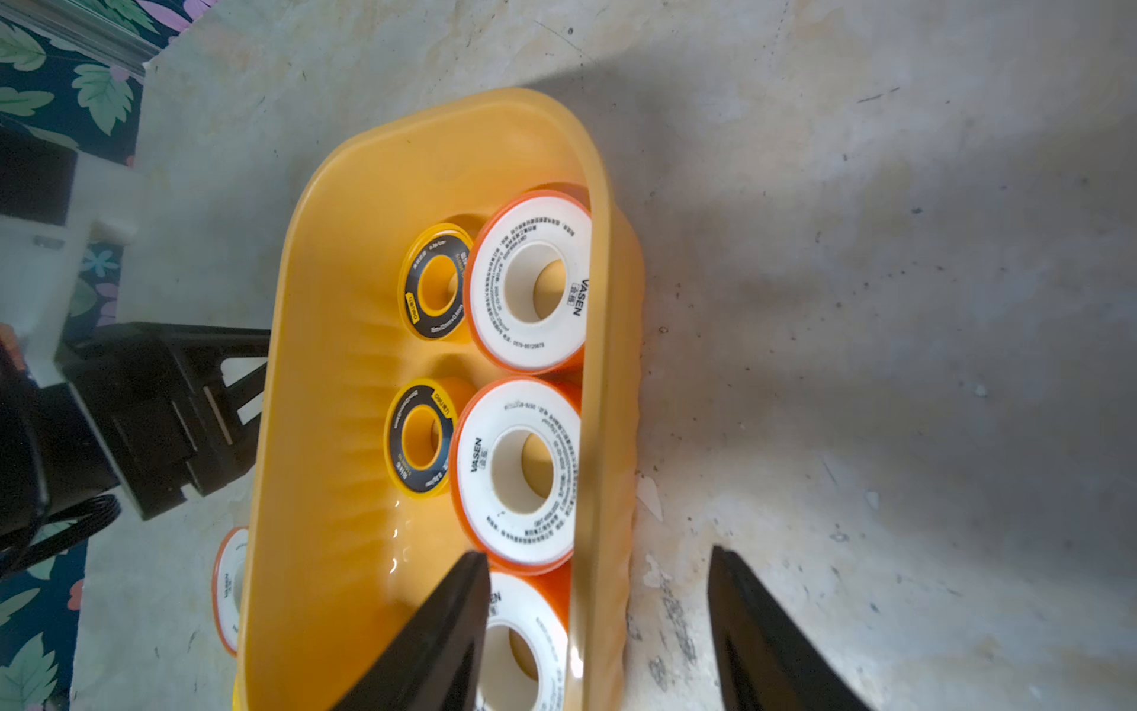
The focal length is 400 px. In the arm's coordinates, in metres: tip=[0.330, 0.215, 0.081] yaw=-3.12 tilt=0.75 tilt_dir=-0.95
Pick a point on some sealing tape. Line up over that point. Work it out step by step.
Sealing tape: at (539, 233)
Going straight down, the gripper lands at: (603, 560)
Offset right in the image ≈ -0.043 m
Offset up in the image ≈ 0.102 m
Image right, in the arm's axes = (cos(yaw), sin(yaw)) = (cos(-3.12), sin(-3.12)) = (-1.000, -0.022)
Image up, in the arm's axes = (-sin(yaw), cos(yaw)) = (0.022, -1.000)
Move = offset right · image right + offset up · image up = -0.043 · (-1.000, -0.022) + 0.102 · (0.022, -1.000) = (0.045, -0.101) m
New position = tip + move = (0.330, 0.215) + (0.045, -0.101) = (0.375, 0.114) m
Distance to move = √(0.045² + (-0.101)²) = 0.111 m
Lined up before the move (within 0.02 m)? 0.111 ≥ 0.02, so no
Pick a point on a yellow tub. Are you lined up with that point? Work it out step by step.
Yellow tub: at (353, 549)
Going straight down, the gripper lands at: (603, 560)
Offset right in the image ≈ -0.150 m
Offset up in the image ≈ -0.030 m, after correcting for the viewing angle (in raw pixels, the point is above the landing spot)
Image right, in the arm's axes = (cos(yaw), sin(yaw)) = (cos(-3.12), sin(-3.12)) = (-1.000, -0.022)
Image up, in the arm's axes = (-sin(yaw), cos(yaw)) = (0.022, -1.000)
Move = offset right · image right + offset up · image up = -0.150 · (-1.000, -0.022) + (-0.030) · (0.022, -1.000) = (0.149, 0.033) m
New position = tip + move = (0.330, 0.215) + (0.149, 0.033) = (0.479, 0.248) m
Distance to move = √(0.149² + 0.033²) = 0.153 m
Lined up (within 0.02 m)? 0.153 ≥ 0.02, so no
